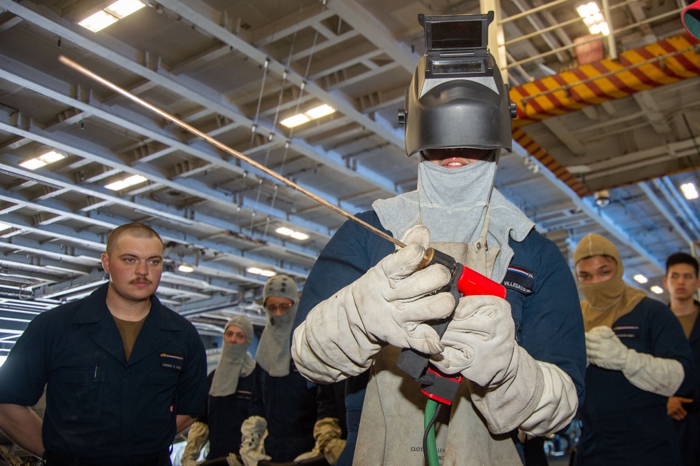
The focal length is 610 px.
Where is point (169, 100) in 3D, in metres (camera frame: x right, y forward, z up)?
(-2.81, 9.59, 2.07)

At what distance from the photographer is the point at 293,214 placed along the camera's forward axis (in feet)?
48.0

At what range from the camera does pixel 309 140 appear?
11008mm

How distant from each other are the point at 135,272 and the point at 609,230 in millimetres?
14064

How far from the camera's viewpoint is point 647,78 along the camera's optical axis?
19.5 feet

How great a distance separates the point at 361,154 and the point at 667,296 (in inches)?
586

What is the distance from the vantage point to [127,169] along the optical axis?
36.1 ft

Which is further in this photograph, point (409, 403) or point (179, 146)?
point (179, 146)

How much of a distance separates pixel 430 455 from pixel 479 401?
8.3 inches

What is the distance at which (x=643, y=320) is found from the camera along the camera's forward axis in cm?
368

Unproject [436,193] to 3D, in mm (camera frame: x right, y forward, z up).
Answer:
(279, 1993, 129)

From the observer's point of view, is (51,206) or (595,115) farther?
(51,206)

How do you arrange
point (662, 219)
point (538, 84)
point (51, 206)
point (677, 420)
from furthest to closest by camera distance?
1. point (662, 219)
2. point (51, 206)
3. point (538, 84)
4. point (677, 420)

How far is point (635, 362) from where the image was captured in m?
3.38

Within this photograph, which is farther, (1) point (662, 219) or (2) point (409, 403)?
(1) point (662, 219)

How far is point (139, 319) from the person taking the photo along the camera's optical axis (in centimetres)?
327

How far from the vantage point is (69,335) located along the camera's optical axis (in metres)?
3.00

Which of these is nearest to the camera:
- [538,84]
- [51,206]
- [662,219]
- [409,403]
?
[409,403]

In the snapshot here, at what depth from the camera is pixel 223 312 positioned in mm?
22219

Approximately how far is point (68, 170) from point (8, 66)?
3.57m

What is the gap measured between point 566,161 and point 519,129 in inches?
84.9

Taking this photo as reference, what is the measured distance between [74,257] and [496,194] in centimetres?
1294

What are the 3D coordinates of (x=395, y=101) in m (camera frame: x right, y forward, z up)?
(0.70, 9.39, 2.01)
